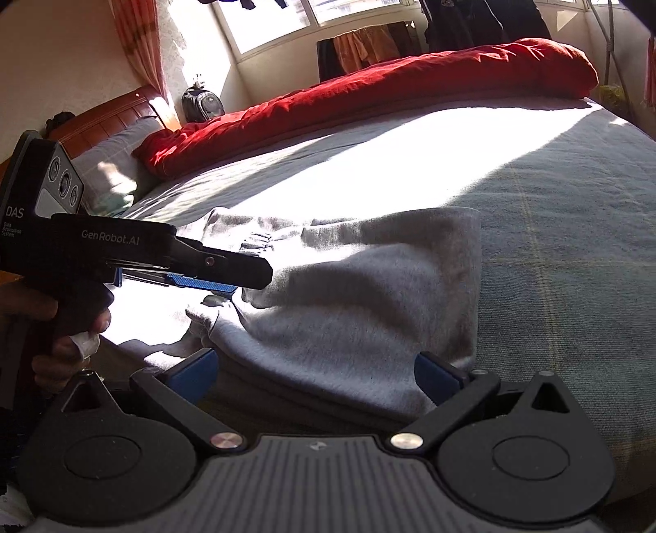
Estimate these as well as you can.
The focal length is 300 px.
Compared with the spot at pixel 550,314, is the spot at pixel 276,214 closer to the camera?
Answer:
no
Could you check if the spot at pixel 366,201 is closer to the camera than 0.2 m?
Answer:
no
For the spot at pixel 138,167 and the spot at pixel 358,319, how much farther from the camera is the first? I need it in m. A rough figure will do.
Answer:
0.95 m
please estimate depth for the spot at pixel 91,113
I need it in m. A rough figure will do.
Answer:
1.04 m
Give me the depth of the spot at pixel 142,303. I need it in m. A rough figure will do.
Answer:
0.34 m
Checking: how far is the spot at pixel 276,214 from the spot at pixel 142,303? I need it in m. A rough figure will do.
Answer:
0.21 m
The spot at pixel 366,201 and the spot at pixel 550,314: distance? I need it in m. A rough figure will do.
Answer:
0.24 m
